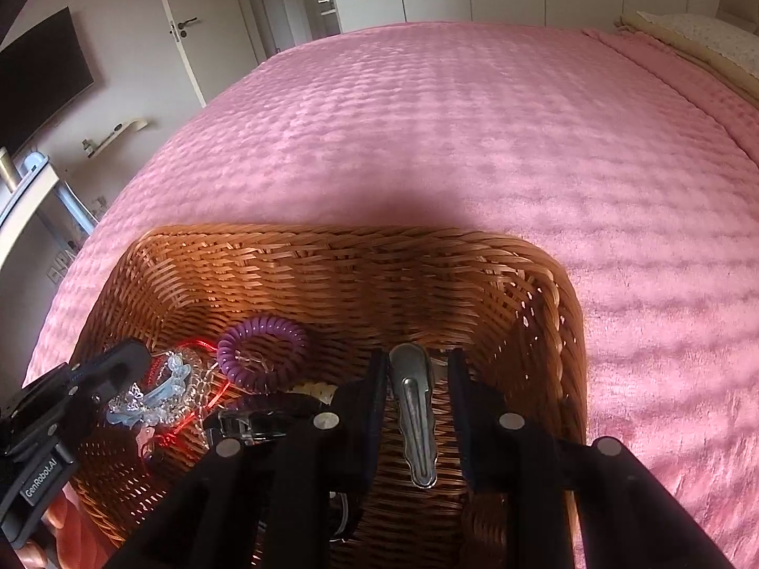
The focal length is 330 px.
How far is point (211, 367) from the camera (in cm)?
15.3
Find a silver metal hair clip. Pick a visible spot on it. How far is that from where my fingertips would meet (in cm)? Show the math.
Where the fingertips would meet: at (421, 371), depth: about 12.9 cm
Silver metal hair clip: at (414, 413), depth: about 11.1 cm
Ahead = object depth - fingertip depth = 11.1 - 12.9 = -1.8 cm
Right of the fingertips: about -0.3 cm
Down from the fingertips: about 1.2 cm
Total distance = sqrt(ahead^2 + right^2 + down^2) = sqrt((-1.8)^2 + (-0.3)^2 + 1.2^2) = 2.2 cm
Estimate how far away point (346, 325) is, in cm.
17.3
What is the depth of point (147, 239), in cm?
17.2
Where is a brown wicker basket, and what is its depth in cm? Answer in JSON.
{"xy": [326, 261], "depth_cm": 15.5}
